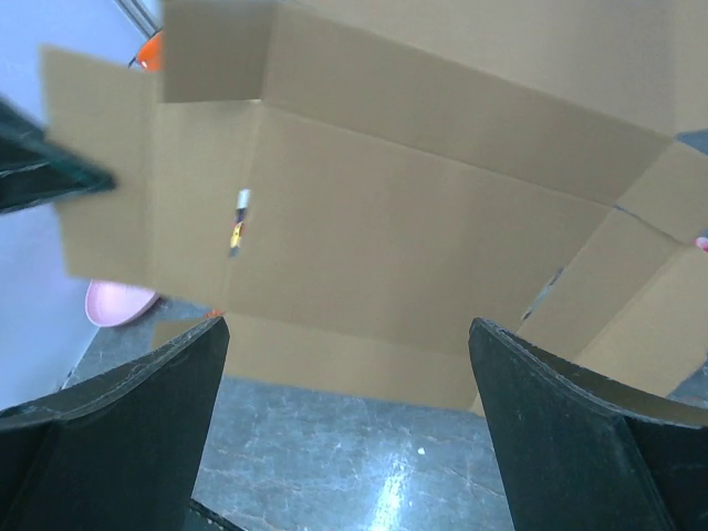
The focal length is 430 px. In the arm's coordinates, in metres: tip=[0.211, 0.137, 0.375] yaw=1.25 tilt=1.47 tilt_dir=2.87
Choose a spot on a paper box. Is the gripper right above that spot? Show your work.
Paper box: pixel (436, 155)
Spot straight below the gripper: (493, 475)
Gap right in the picture ≈ 0.031 m (measured in the arm's xy plane; from this camera angle, the point appears left of the landing spot)
Gap up in the picture ≈ 0.145 m
Picture right, in the arm's axes = (cos(yaw), sin(yaw)) = (cos(1.25), sin(1.25)) = (0.315, 0.949)
Picture up, in the arm's axes = (-sin(yaw), cos(yaw)) = (-0.949, 0.315)
Move = gap right × picture right + gap up × picture up = 0.031 × (0.315, 0.949) + 0.145 × (-0.949, 0.315) = (-0.128, 0.075) m
New position = tip + move = (0.211, 0.137) + (-0.128, 0.075) = (0.083, 0.212) m
Length of the move = √((-0.128)² + 0.075²) = 0.148 m
Lined up (within 0.02 m)? 0.148 ≥ 0.02, so no
